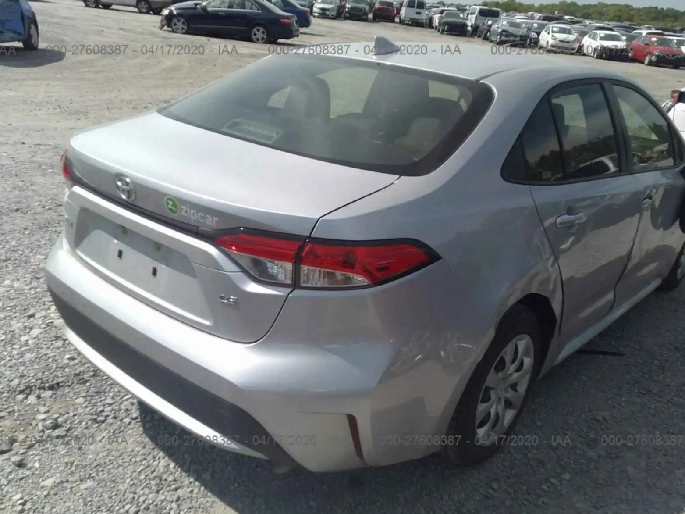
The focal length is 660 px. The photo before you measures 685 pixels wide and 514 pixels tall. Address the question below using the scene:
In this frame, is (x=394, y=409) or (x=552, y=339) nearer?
(x=394, y=409)

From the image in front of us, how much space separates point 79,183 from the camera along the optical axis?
2.76 metres

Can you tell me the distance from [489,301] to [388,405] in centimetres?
58

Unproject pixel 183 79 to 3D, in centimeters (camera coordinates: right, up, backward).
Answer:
(-318, 355, -1347)

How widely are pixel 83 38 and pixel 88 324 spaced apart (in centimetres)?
1810

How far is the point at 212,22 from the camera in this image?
2322 centimetres

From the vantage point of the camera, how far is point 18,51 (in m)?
15.2

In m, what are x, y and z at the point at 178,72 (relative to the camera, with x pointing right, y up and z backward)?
(-3.47, 3.91, -14.32)

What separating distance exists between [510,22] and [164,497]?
38626 millimetres

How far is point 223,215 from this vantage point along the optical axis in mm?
2179

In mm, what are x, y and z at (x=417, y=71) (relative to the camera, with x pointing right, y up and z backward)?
(347, 851, -3043)

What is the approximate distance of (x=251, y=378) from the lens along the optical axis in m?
2.16

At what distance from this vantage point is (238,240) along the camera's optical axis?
84.9 inches

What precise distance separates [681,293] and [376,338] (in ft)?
12.5

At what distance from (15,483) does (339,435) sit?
1431 mm

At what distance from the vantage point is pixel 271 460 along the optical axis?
2296 mm

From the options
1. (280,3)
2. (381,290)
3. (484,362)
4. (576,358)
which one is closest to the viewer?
(381,290)

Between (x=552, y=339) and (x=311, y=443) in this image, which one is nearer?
(x=311, y=443)

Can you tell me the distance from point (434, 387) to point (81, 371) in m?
1.98

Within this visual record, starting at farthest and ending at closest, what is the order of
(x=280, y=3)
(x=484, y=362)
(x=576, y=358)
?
(x=280, y=3) > (x=576, y=358) > (x=484, y=362)

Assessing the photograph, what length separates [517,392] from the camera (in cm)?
299

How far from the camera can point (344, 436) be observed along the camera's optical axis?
2.22 m

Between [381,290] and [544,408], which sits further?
[544,408]
